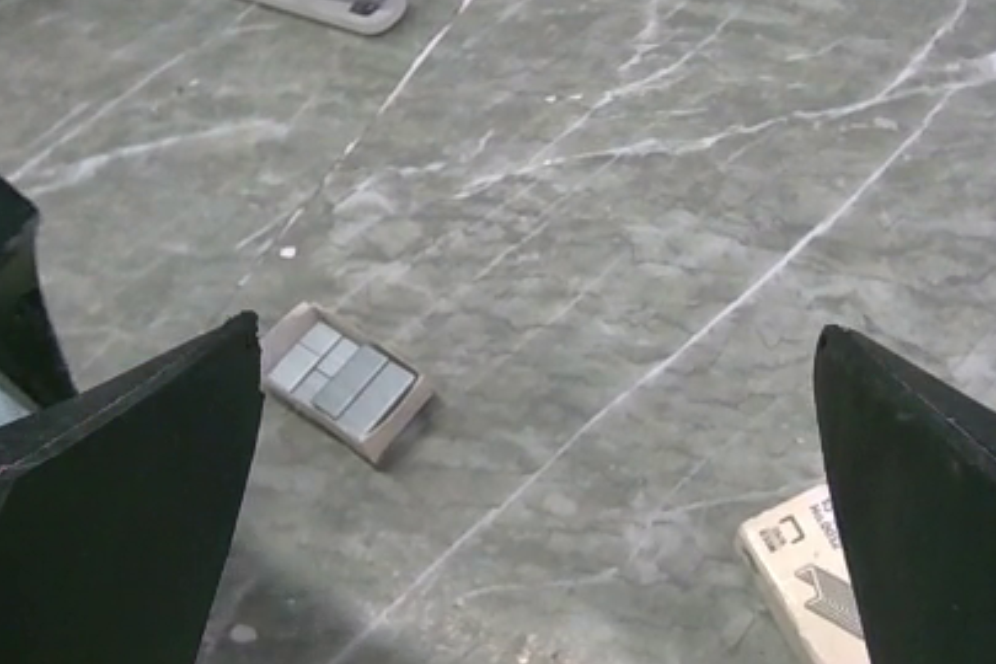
> Is the box sleeve at pixel (822,601) right of the gripper or left of it?
Right.
